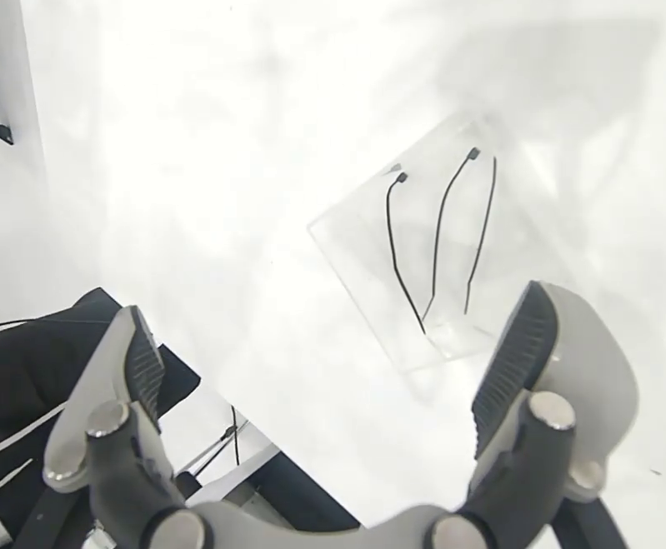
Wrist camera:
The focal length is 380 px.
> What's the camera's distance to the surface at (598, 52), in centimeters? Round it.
14cm.
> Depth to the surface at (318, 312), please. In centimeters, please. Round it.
26cm.
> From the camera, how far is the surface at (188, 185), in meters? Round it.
0.28m.
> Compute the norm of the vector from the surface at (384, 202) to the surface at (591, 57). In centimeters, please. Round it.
10cm.
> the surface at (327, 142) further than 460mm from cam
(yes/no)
No.
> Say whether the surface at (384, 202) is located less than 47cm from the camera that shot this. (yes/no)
Yes.
